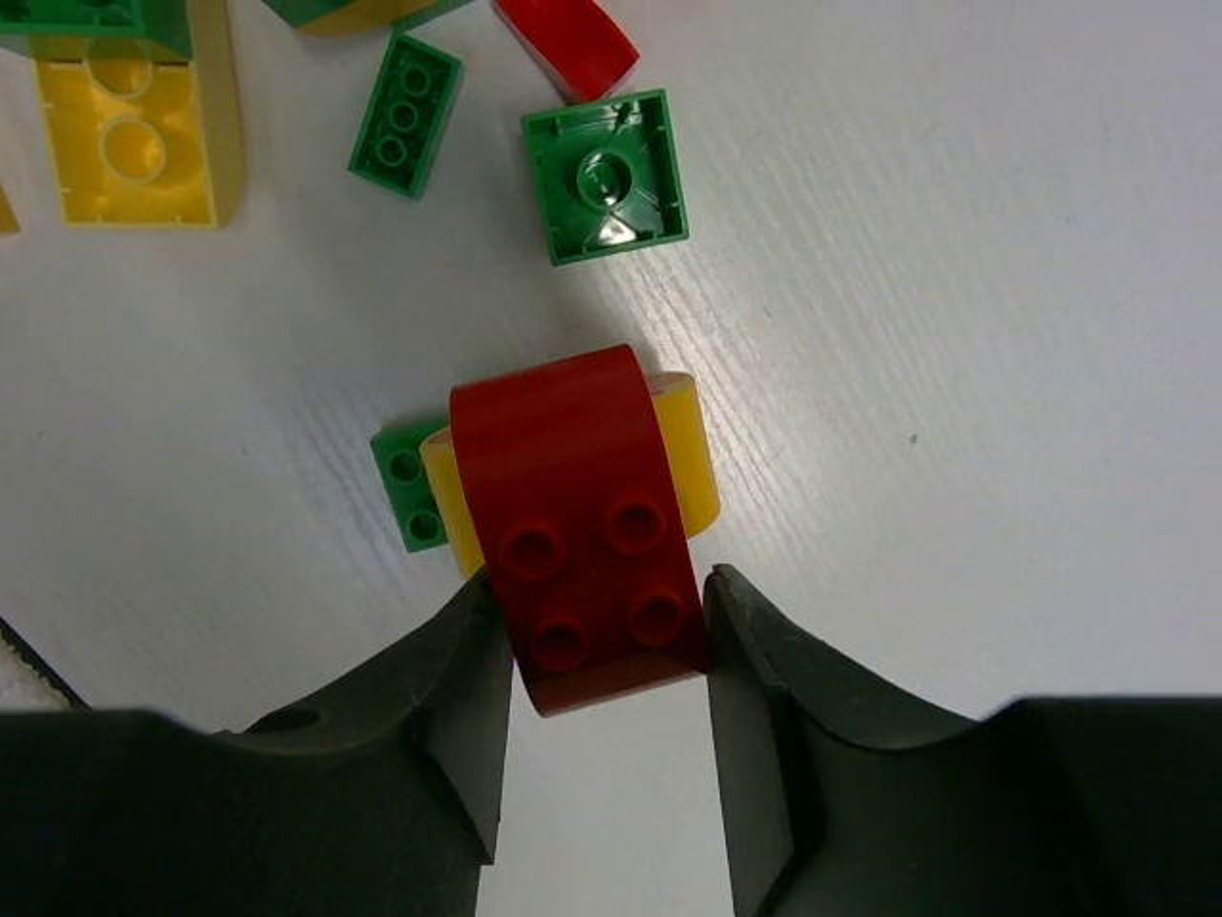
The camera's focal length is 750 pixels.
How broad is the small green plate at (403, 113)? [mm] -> It measures about 17 millimeters.
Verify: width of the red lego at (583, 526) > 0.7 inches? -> Yes.
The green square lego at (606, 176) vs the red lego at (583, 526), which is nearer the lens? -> The red lego.
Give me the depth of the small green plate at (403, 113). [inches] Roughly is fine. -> Looks like 7 inches.
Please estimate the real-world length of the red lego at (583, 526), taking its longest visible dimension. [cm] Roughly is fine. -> Around 6 centimeters long.
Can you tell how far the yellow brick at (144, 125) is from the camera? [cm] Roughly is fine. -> 15 centimeters, roughly.
